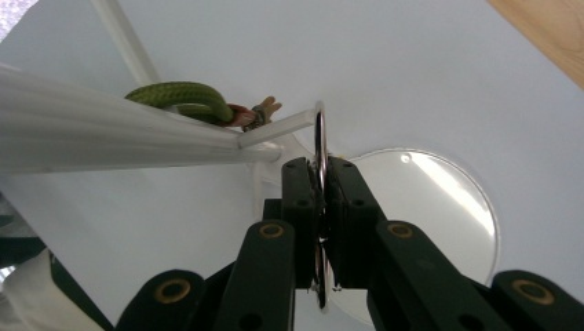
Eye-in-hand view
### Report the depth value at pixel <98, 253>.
Close to 33.4 centimetres.

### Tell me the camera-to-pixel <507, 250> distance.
It's 26.6 centimetres away.

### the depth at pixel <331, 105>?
Somewhere near 28.7 centimetres.

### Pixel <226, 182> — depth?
It's 30.7 centimetres away.

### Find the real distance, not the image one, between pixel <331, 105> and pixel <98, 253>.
Approximately 30.2 centimetres.

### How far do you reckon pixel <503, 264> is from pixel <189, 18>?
About 38.3 centimetres, straight-line.

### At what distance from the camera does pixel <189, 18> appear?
Pixel <189, 18> sits about 30.7 centimetres away.

